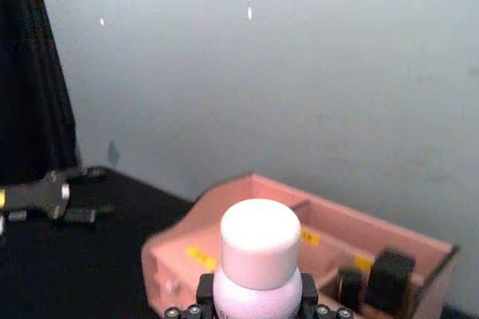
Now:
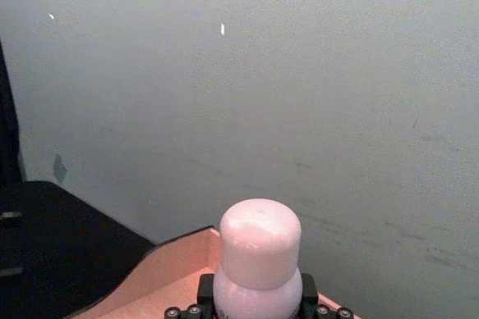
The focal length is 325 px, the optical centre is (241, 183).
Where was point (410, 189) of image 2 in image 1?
[410, 122]
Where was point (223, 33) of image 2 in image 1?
[250, 17]
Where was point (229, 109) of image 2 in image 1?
[259, 78]
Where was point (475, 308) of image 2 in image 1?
[470, 212]
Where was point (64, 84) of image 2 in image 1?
[114, 78]
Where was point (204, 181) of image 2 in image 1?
[242, 143]
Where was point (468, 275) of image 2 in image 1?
[463, 186]
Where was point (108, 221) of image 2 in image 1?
[160, 191]
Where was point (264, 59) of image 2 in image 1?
[284, 32]
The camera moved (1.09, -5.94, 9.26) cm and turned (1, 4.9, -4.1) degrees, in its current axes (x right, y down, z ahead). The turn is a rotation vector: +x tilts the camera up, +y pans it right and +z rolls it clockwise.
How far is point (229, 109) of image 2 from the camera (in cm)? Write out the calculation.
Same point in image 1: (259, 78)
Lens distortion: small
Without the rotation = (259, 78) rotated by (-1, -4.9, 4.1) degrees = (238, 85)
Shift in y = 85 − 109 = -24 px
Pixels from centre = 85 − 183 = -98 px
Depth = (focal length × move down − pixels from centre × move ahead) ÷ shift = (325 × (-5.94) − (-98) × 9.26) ÷ (-24) = (-1930.5 − (-907.48)) ÷ (-24) = -1023.02 ÷ (-24) = 42.6 cm
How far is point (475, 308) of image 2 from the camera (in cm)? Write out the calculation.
Same point in image 1: (470, 212)
Lens distortion: small
Without the rotation = (470, 212) rotated by (-1, -4.9, 4.1) degrees = (428, 231)
Shift in y = 231 − 308 = -77 px
Pixels from centre = 231 − 183 = 48 px
Depth = (focal length × move down − pixels from centre × move ahead) ÷ shift = (325 × (-5.94) − 48 × 9.26) ÷ (-77) = (-1930.5 − 444.48) ÷ (-77) = -2374.98 ÷ (-77) = 30.8 cm
